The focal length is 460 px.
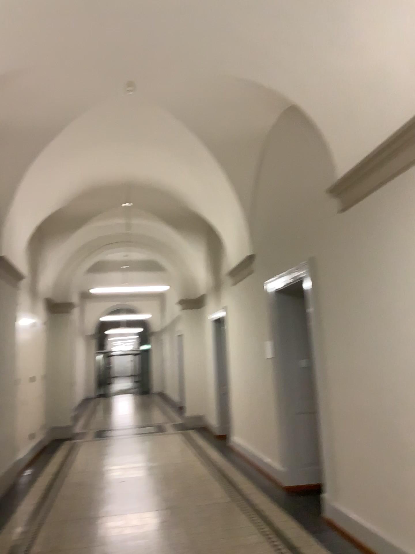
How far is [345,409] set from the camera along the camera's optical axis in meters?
3.76

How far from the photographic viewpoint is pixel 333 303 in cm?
412

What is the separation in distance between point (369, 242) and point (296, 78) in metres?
1.63

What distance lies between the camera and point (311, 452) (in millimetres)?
4441

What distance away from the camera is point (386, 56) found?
127 inches

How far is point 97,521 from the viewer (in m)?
4.45

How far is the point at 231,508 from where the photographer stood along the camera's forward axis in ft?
15.1

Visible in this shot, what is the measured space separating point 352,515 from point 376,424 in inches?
32.1

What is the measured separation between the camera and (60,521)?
4.45 meters

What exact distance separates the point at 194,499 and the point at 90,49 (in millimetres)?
4716

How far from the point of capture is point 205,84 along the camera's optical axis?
4.95m

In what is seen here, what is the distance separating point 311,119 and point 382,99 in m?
0.84

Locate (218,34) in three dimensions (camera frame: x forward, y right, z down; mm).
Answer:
(4184, 107, -2143)

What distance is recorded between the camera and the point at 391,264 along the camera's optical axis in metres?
3.33

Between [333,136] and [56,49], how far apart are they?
271 cm

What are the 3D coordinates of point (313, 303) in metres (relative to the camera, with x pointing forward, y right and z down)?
(4.37, 1.01, 0.30)

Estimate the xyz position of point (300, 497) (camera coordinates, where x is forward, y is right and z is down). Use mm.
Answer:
(4621, 941, 2270)

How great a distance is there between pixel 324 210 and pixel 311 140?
672mm
